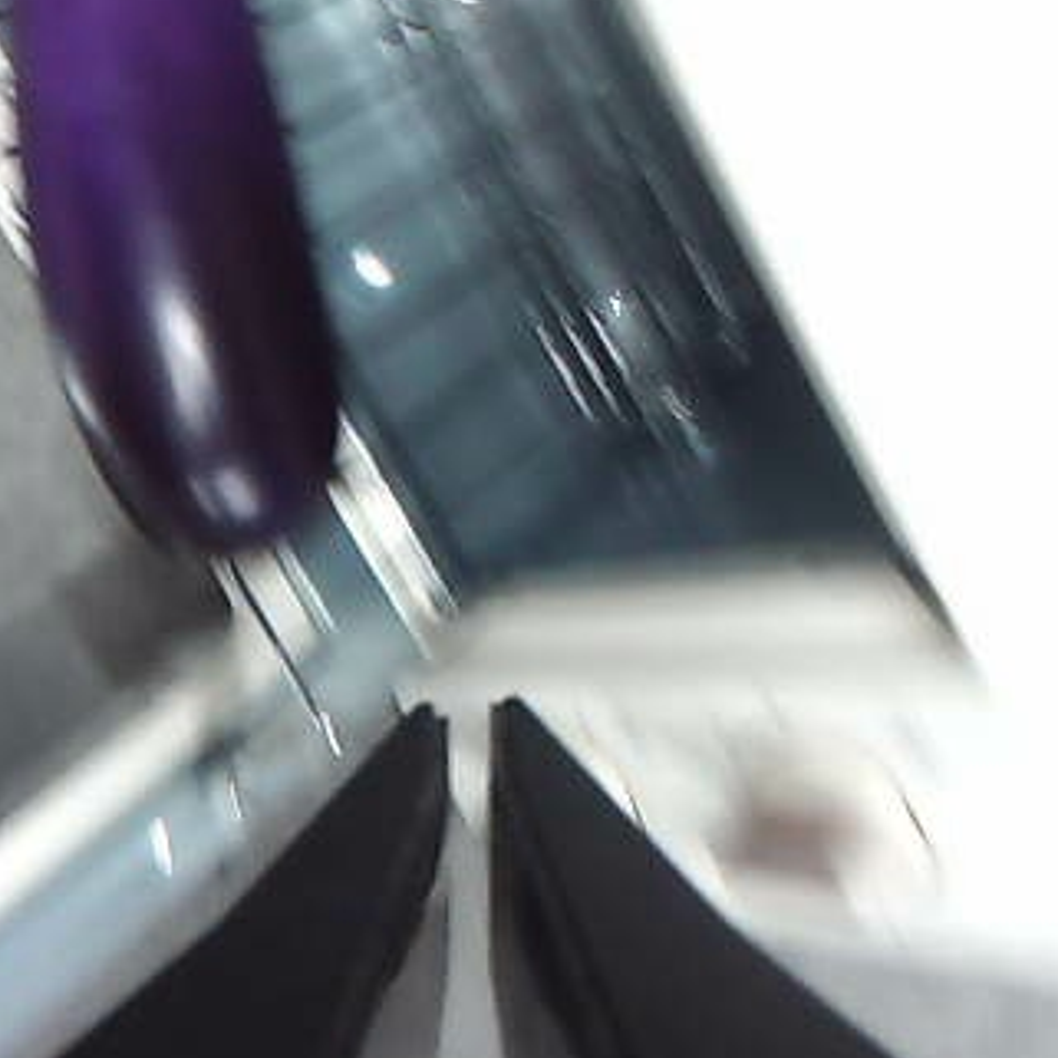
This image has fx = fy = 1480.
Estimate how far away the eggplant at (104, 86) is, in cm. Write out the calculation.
Real size ≈ 4.3 cm
Edges: (14, 107), (261, 50)
Size in the image = √((261 − 14)² + (107 − 50)²) = 253 px
Distance from the camera = focal length × real size / size in the image = 1480 × 4.3 / 253 = 25.2 cm
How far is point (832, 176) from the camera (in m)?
0.22
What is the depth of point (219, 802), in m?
0.36
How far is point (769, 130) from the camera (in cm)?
20.9
